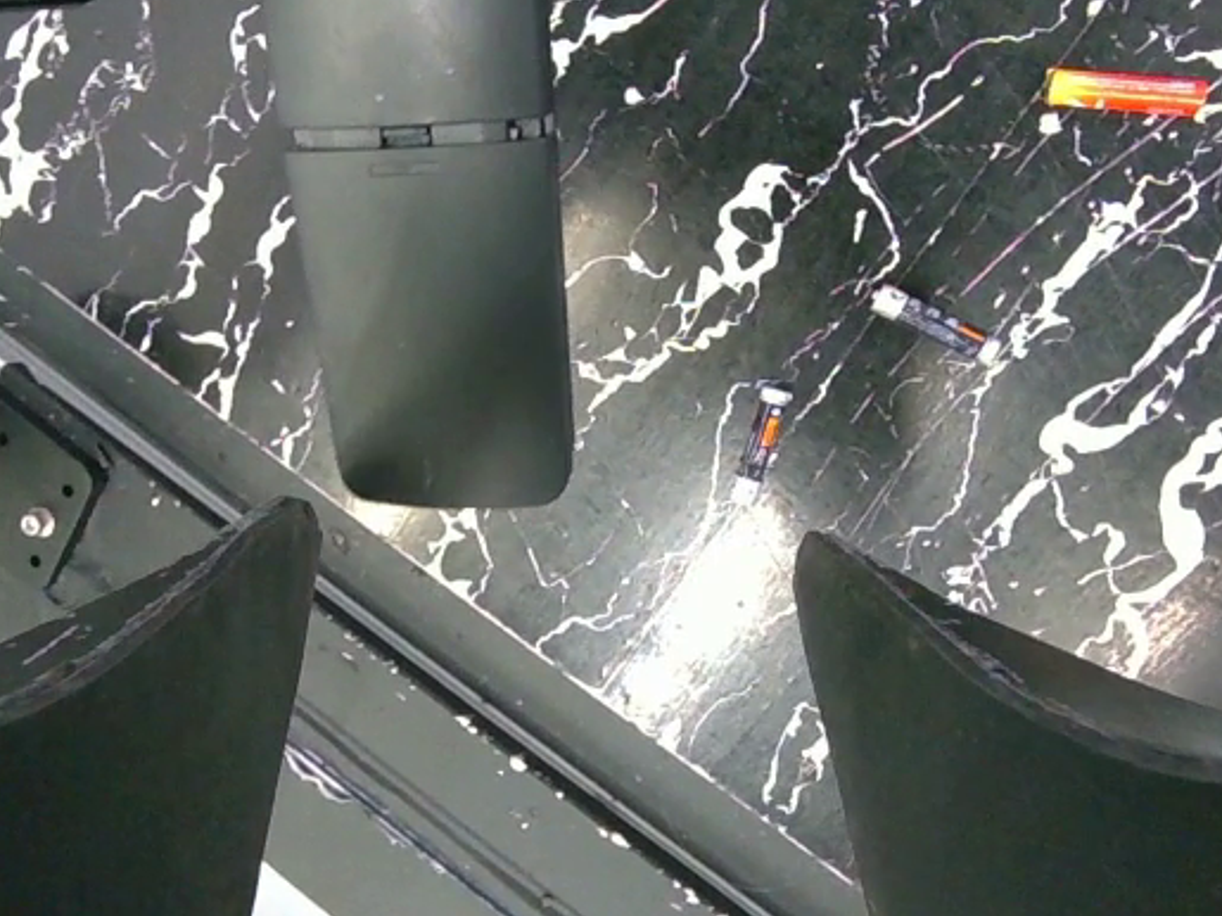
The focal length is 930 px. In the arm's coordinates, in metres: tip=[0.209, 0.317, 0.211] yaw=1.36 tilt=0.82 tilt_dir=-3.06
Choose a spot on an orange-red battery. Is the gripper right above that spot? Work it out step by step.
Orange-red battery: pixel (1068, 86)
Going straight down, the gripper lands at: (715, 445)
Offset right in the picture ≈ 0.109 m
Offset up in the picture ≈ 0.114 m
Picture right, in the arm's axes = (cos(yaw), sin(yaw)) = (cos(1.36), sin(1.36)) = (0.209, 0.978)
Picture up, in the arm's axes = (-sin(yaw), cos(yaw)) = (-0.978, 0.209)
Move = offset right × picture right + offset up × picture up = 0.109 × (0.209, 0.978) + 0.114 × (-0.978, 0.209) = (-0.089, 0.130) m
Target = tip + move = (0.209, 0.317) + (-0.089, 0.130) = (0.120, 0.447) m
Distance to move = √((-0.089)² + 0.130²) = 0.158 m
Lined up (within 0.02 m)? 0.158 ≥ 0.02, so no
